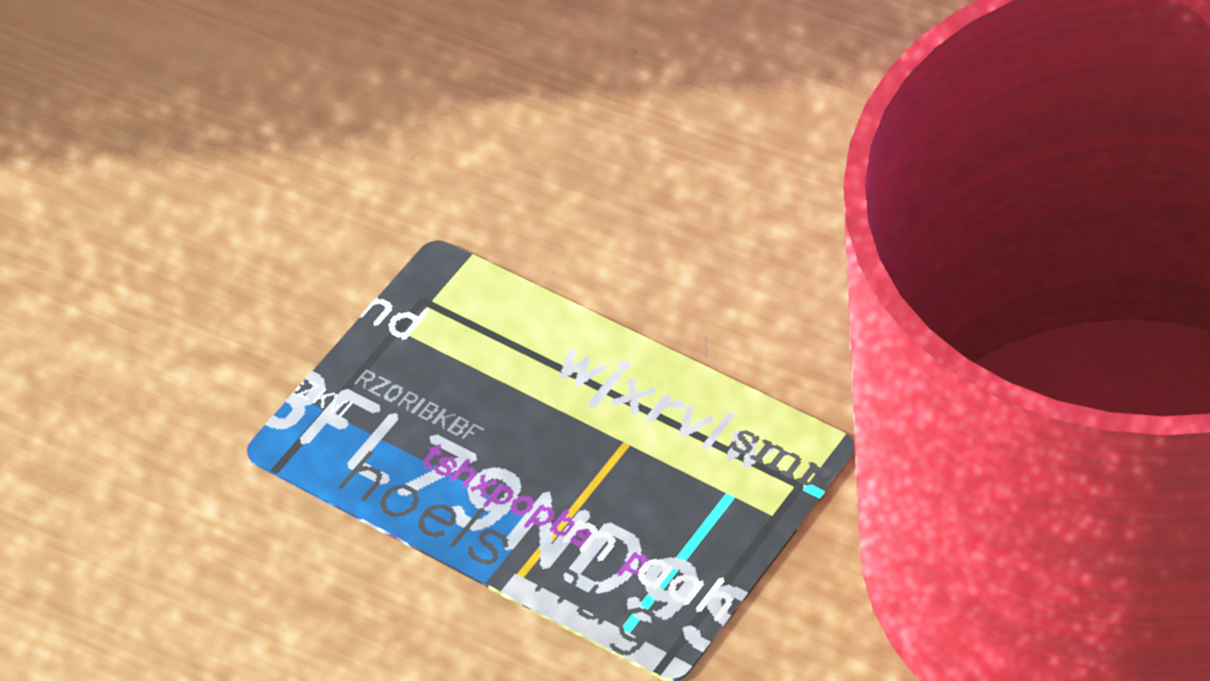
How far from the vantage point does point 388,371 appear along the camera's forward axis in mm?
578

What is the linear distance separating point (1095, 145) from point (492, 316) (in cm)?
10.9

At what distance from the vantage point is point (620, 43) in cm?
62.1

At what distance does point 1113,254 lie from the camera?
55.5cm

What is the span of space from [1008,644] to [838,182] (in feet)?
0.387

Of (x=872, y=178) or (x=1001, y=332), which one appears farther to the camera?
(x=1001, y=332)

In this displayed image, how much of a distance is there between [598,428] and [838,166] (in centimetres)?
6.8

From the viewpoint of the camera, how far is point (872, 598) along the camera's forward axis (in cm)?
53.9

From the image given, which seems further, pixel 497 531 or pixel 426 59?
pixel 426 59

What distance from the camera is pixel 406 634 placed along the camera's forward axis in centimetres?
54.6

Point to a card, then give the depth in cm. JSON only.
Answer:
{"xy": [554, 457], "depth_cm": 56.4}

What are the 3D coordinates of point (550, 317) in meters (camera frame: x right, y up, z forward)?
(-0.009, 0.004, 0.582)

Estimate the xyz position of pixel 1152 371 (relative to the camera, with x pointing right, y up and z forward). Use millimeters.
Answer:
(88, -5, 561)

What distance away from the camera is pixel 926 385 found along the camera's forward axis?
1.548 feet

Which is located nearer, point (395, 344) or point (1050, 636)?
point (1050, 636)

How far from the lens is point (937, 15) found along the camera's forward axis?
0.619 meters

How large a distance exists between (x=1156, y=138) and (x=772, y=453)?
0.080m

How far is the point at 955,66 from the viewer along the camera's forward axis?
19.96 inches
